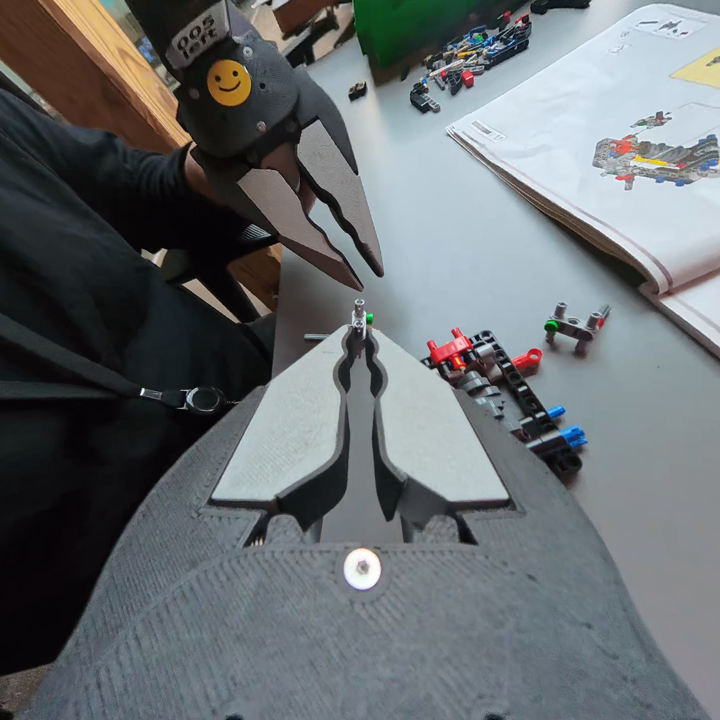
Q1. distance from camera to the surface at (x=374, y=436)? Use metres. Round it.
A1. 0.09 metres.

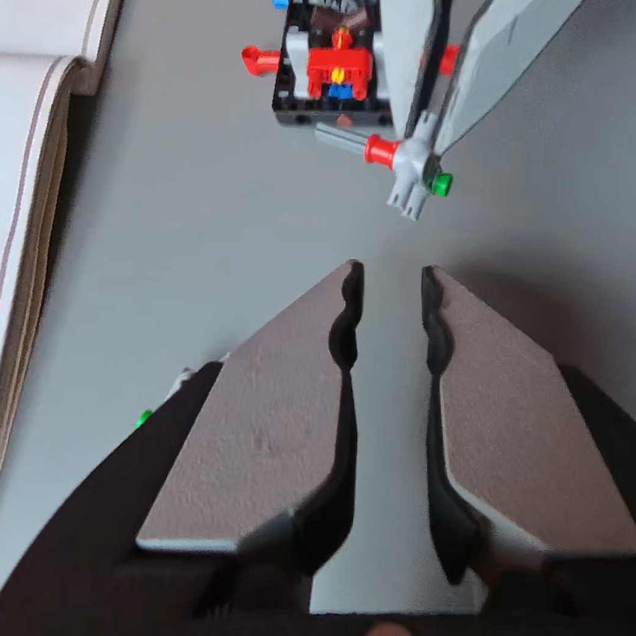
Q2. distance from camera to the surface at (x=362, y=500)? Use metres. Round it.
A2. 0.16 metres.

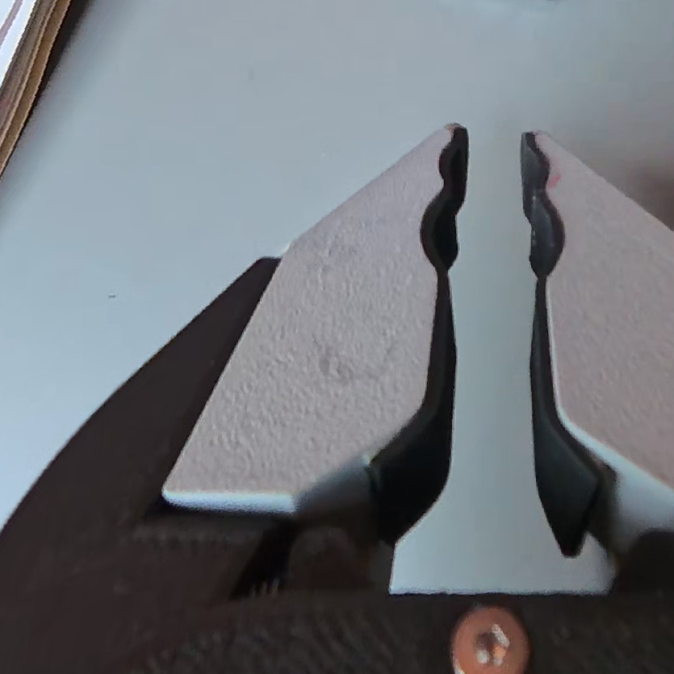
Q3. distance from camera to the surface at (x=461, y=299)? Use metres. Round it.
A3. 0.18 metres.

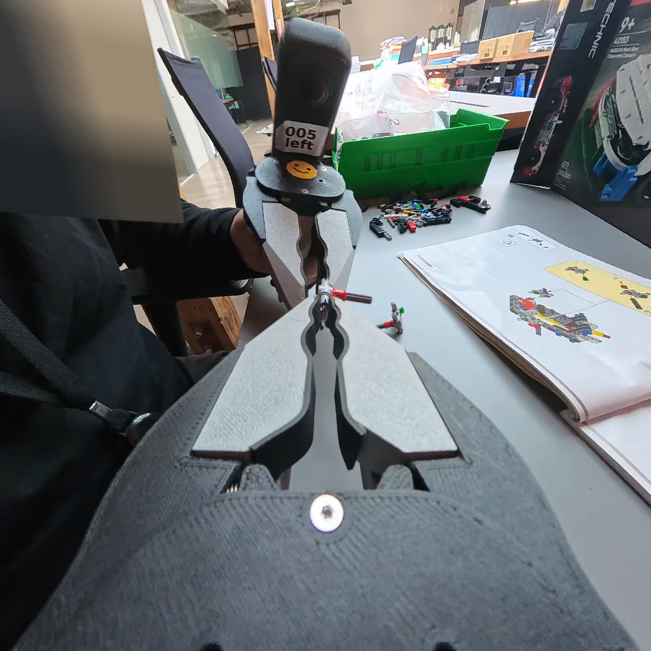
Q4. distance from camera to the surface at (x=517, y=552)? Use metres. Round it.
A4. 0.05 metres.

